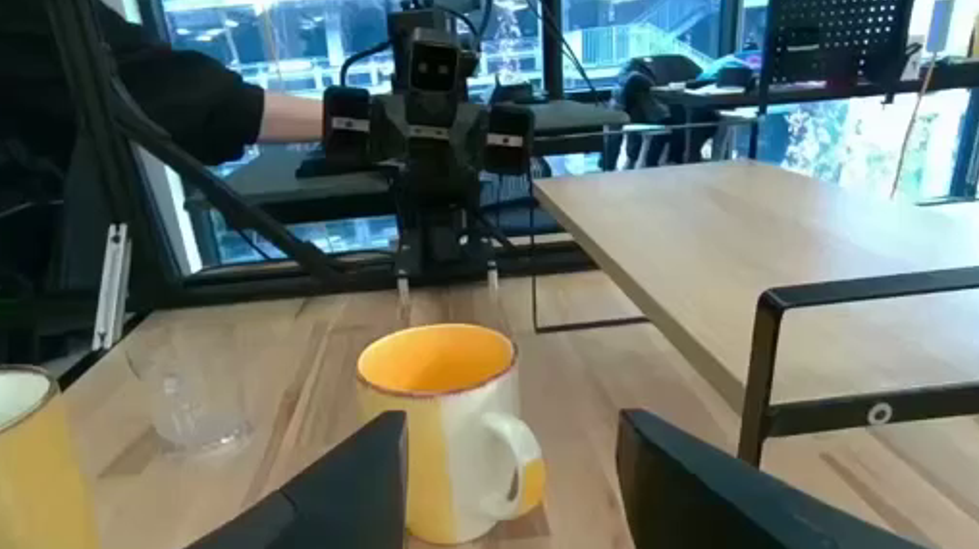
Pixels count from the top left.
Can you tell how far the yellow mug at (x=438, y=368) is from the camera?
[a] 37.5 cm [b] 54.5 cm [c] 79.3 cm [d] 115.4 cm
Answer: a
how far is the handle in front of gripper along the direction its pointing
[a] 26.7 cm [b] 16.1 cm [c] 44.3 cm [d] 9.7 cm
Answer: b
Q: lateral offset of the yellow mug at (x=438, y=368) from the end effector's fingertips.
[a] right: 2.3 cm [b] left: 2.3 cm
Answer: b
